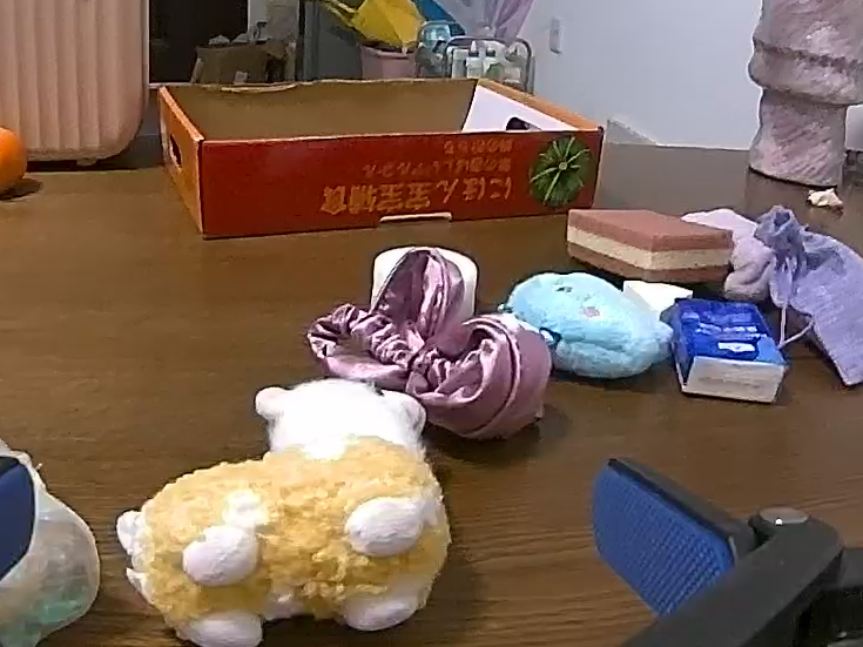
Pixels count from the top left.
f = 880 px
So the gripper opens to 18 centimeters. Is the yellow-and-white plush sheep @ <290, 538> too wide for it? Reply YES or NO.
NO.
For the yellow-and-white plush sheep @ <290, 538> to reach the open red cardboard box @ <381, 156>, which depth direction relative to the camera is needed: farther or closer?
Farther.
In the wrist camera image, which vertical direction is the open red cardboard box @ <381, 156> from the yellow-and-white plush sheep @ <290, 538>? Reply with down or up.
Up.
